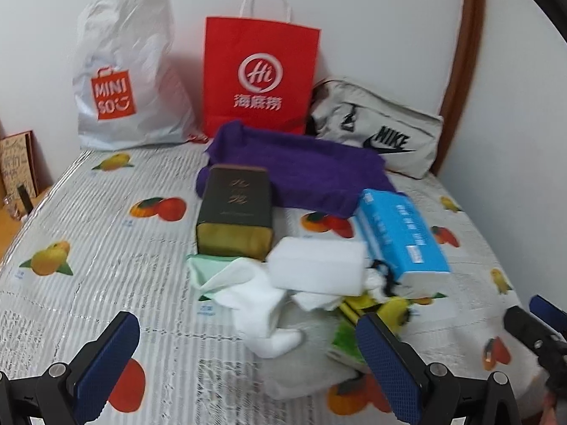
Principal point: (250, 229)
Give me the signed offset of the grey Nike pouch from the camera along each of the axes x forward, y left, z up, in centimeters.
[48.8, -29.2, 23.8]

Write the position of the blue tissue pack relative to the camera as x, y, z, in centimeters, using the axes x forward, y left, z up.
[28.3, -19.0, 0.7]

